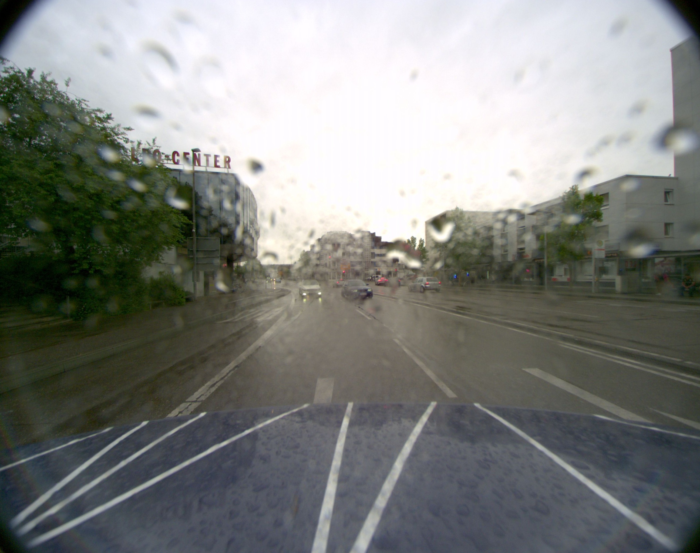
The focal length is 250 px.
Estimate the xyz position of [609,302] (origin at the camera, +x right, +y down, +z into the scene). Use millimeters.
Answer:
(13247, 1174, 12597)

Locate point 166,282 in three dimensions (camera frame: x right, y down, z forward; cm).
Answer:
(-1179, 19, 1565)

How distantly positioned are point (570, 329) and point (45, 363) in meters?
13.0

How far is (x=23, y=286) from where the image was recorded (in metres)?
9.25

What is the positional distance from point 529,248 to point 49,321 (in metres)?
37.8

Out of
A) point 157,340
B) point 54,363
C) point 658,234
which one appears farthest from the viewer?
point 658,234

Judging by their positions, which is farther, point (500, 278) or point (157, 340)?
point (500, 278)

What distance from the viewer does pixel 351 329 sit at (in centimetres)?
804

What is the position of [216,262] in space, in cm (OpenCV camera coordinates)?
(-1147, -142, 2091)

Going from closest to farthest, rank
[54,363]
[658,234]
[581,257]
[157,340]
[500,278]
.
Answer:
[54,363]
[157,340]
[581,257]
[658,234]
[500,278]

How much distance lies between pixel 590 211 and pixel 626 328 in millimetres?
16236

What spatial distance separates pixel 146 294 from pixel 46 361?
9.11 m

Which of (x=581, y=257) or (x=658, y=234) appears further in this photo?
(x=658, y=234)

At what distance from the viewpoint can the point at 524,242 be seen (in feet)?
97.2

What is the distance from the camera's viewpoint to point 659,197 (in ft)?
65.9

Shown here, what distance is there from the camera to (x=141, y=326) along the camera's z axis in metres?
9.34

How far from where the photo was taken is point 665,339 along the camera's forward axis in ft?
19.3

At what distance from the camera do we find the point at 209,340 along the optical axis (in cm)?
722

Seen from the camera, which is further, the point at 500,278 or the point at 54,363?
the point at 500,278

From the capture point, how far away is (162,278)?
1728 centimetres

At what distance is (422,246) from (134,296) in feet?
149

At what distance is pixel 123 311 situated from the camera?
1159 centimetres

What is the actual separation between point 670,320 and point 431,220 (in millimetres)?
51344
